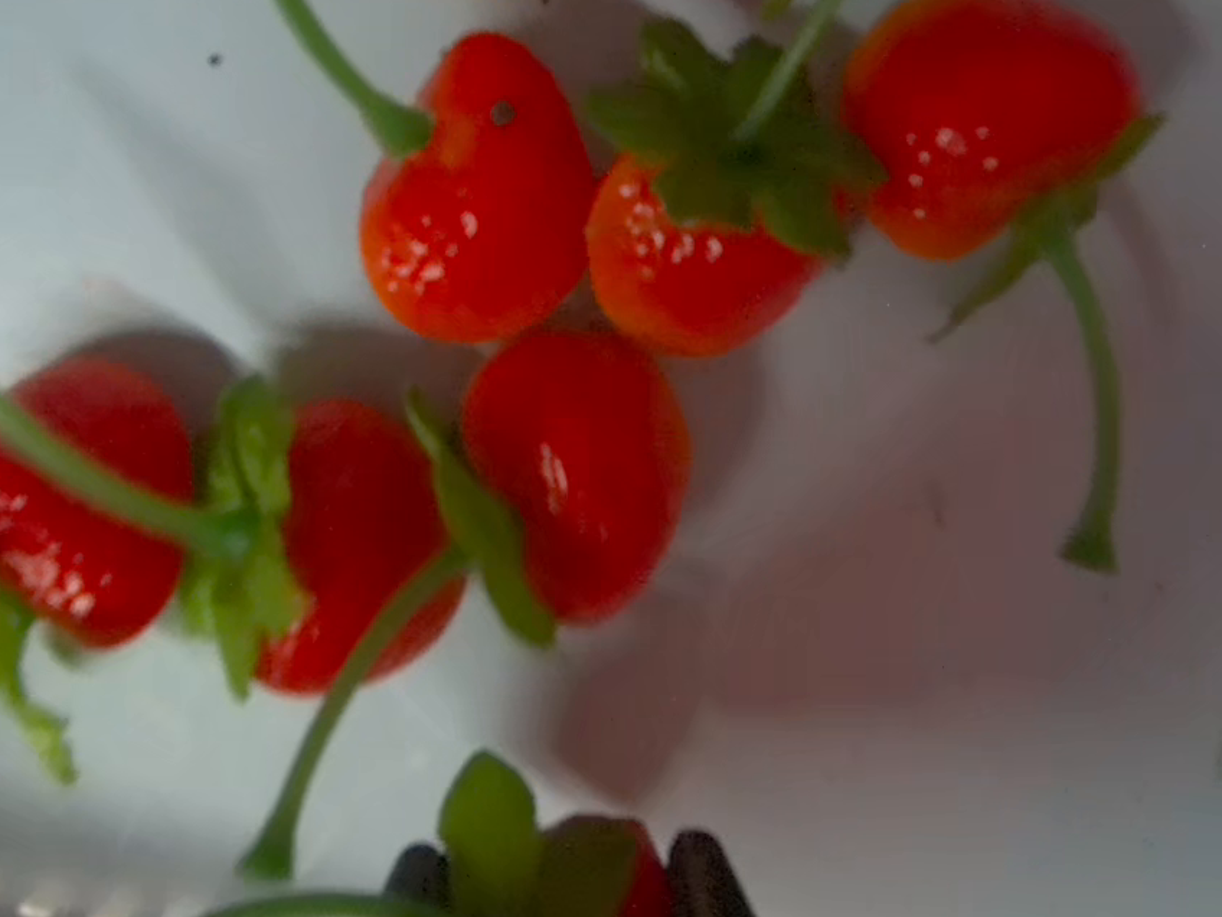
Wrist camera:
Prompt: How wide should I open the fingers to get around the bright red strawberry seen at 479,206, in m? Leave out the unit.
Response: 0.018

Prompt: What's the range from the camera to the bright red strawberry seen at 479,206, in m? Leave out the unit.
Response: 0.087

